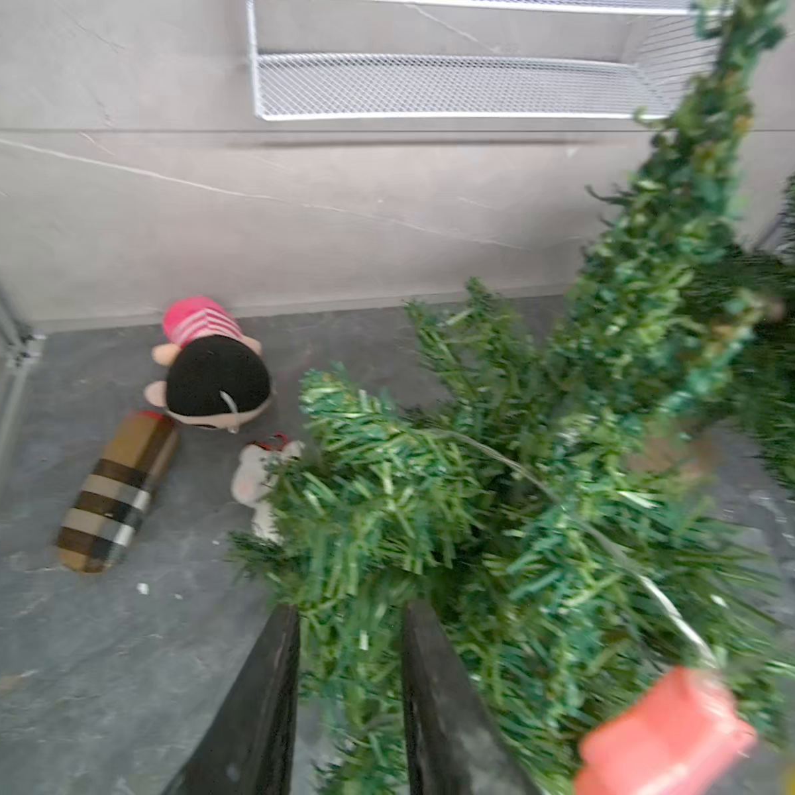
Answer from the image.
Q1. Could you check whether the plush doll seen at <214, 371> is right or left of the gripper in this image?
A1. left

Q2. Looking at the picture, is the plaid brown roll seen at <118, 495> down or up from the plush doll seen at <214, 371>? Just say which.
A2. down

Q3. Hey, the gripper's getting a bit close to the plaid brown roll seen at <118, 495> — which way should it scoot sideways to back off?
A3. right

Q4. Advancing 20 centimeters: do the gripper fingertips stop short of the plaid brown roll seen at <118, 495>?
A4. yes

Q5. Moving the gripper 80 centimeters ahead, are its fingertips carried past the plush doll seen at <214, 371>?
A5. yes

